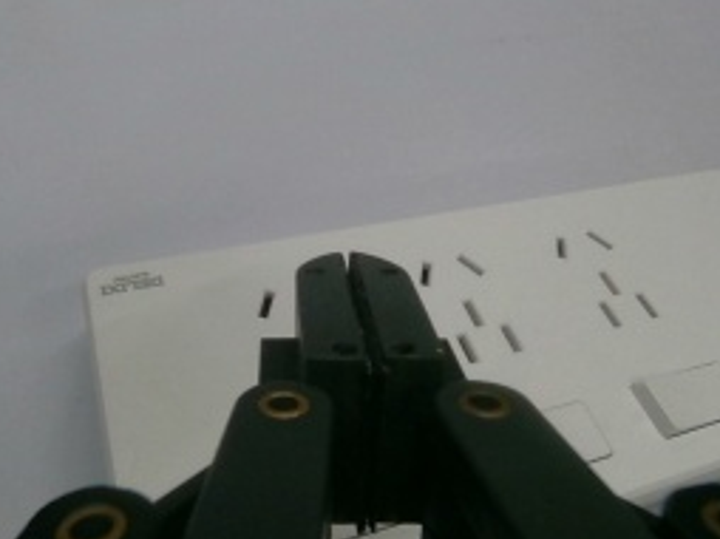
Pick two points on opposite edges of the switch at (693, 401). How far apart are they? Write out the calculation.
Real size ≈ 1.4 cm
Opposite edges: (684, 370), (701, 426)
Size in the image = √((701 - 684)² + (426 - 370)²) = 59 px
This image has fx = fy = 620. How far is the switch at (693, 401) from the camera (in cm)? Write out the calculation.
Distance from the camera = focal length · real size / size in the image = 620 · 1.4 / 59 = 14.7 cm
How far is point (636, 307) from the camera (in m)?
0.17
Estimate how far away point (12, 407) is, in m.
0.15
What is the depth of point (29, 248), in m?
0.18
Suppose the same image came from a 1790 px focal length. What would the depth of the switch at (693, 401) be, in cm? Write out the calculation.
Distance from the camera = focal length · real size / size in the image = 1790 · 1.4 / 59 = 42.5 cm
